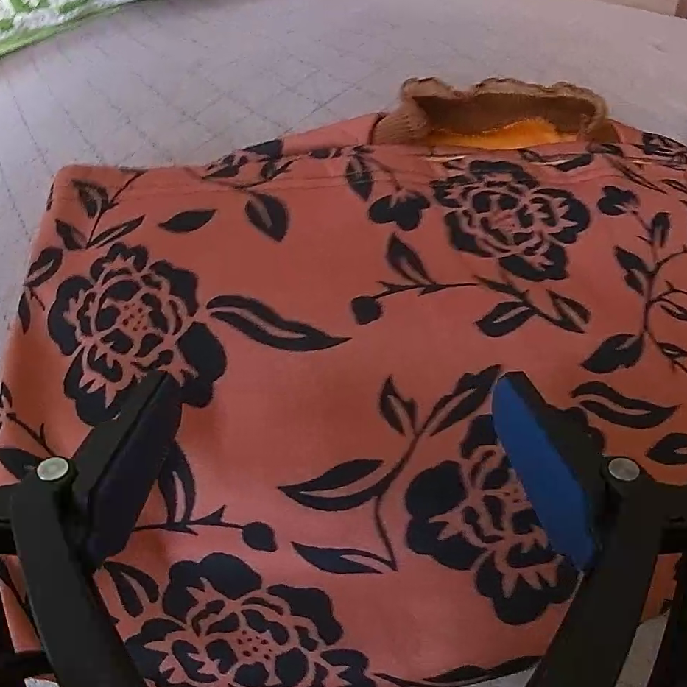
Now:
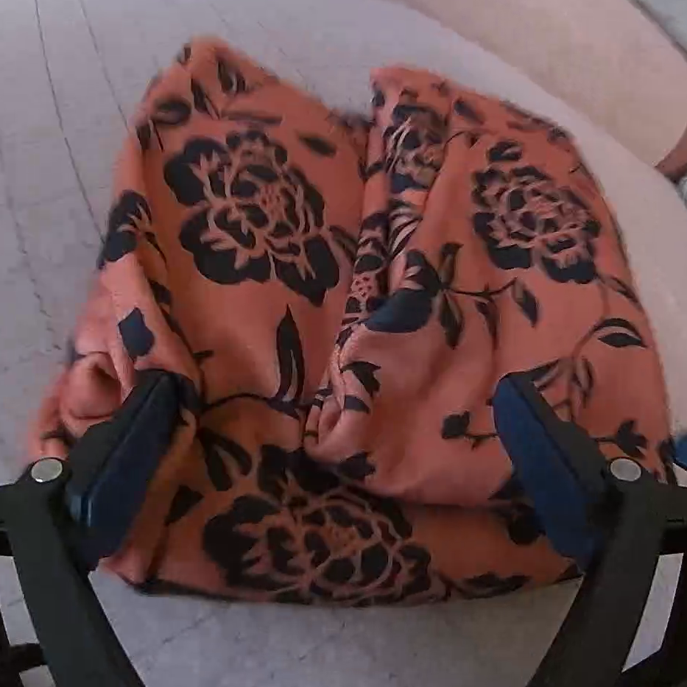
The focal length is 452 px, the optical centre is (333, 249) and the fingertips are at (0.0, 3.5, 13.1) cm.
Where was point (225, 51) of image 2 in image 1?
[84, 173]
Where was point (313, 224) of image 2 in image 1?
[185, 315]
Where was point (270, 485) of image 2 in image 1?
[181, 600]
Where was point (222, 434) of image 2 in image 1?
[128, 563]
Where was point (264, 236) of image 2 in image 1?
[131, 360]
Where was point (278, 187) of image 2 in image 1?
[139, 297]
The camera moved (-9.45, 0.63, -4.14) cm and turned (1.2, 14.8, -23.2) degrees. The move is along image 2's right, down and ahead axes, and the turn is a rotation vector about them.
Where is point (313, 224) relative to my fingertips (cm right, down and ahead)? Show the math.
Same point in image 1: (185, 315)
Lens distortion: small
Corrected for the turn = (185, 315) rotated by (-1.2, -14.8, 23.2) degrees = (24, 236)
Disparity in x = 24 - 313 = -289 px
Pixels from centre = 24 - 333 = -309 px
Depth = (focal length · move right - pixels from centre · move ahead) / disparity = (452 · (-9.45) - (-309) · (-4.14)) / (-289) = (-4271.4 - 1279.26) / (-289) = -5550.66 / (-289) = 19.2 cm
Right of the camera = (x - centre x) · depth / focal length = (313 - 333) · 19.2 / 452 = -0.8 cm
Down from the camera = (y - centre y) · depth / focal length = (224 - 249) · 19.2 / 452 = -1.1 cm
From the fingertips = (right, down, depth) - fingertips = (-0.8, -1.1, 19.2) - (0.0, 3.5, 13.1) = (-0.8, -4.6, 6.1) cm
Would the fingertips close on that exact spot? no
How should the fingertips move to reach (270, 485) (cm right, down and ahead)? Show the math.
Same point in image 1: (181, 600)
Lens distortion: too large to triangulate
Depth ≈ 12.5 cm
Right of the camera ≈ -2.0 cm
Down from the camera ≈ 7.3 cm
From the fingertips = (right, down, depth) - fingertips = (-2.0, 7.3, 12.5) - (0.0, 3.5, 13.1) = (-2.0, 3.8, -0.6) cm
Would the fingertips close on that exact spot? no
